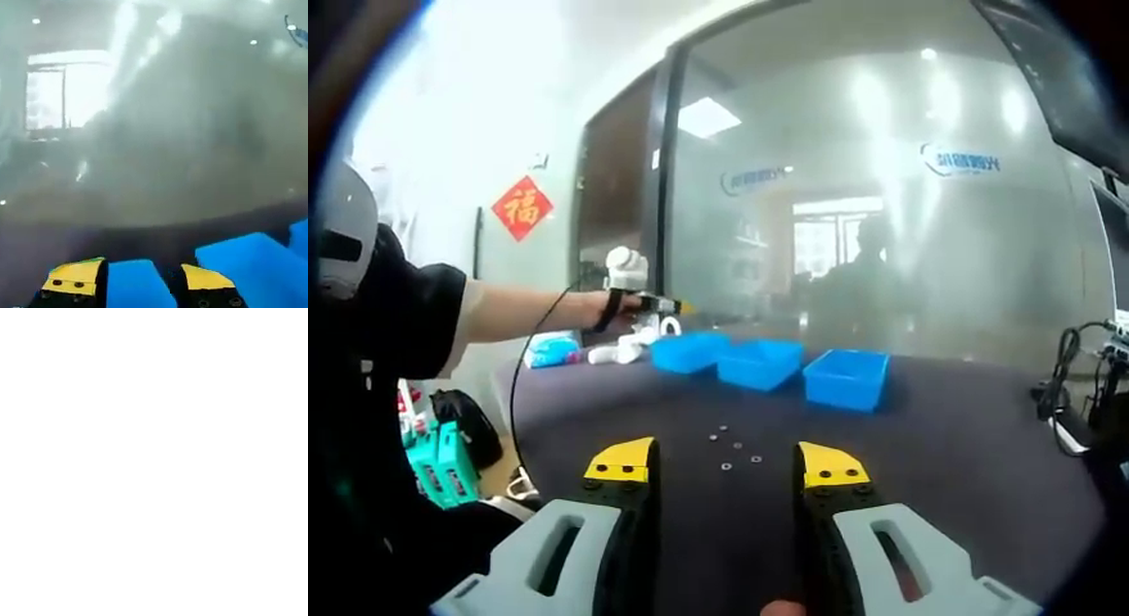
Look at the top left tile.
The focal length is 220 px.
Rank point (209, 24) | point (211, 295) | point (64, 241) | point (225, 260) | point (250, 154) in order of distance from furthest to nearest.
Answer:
point (250, 154) → point (209, 24) → point (64, 241) → point (225, 260) → point (211, 295)

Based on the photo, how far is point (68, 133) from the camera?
384 mm

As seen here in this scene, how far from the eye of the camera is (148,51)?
0.399 metres

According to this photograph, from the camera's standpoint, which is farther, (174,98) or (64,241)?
(174,98)

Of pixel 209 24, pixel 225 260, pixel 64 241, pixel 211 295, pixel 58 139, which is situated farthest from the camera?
pixel 209 24

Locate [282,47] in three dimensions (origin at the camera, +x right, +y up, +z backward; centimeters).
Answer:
(36.6, 30.5, -48.8)

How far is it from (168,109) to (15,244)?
0.390m

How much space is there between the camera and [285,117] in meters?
0.518

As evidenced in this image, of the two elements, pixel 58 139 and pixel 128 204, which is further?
pixel 128 204

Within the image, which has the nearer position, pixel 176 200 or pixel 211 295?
pixel 211 295

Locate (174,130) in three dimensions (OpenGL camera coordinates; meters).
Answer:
(0.042, 0.048, -0.438)

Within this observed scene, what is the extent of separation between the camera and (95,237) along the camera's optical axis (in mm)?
374

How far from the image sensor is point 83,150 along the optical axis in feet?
1.303

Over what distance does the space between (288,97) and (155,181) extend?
0.440 m

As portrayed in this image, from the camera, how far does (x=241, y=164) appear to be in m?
0.495

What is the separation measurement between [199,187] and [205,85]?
0.222 metres

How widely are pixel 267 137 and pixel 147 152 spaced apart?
0.315 m

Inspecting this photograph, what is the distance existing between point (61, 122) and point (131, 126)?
13.3 cm

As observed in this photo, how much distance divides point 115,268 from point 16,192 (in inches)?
11.21

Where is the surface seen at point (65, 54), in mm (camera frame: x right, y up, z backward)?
(-164, 192, -358)

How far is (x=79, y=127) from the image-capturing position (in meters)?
0.388

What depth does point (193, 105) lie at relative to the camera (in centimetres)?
44.0

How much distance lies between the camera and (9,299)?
18.3 cm
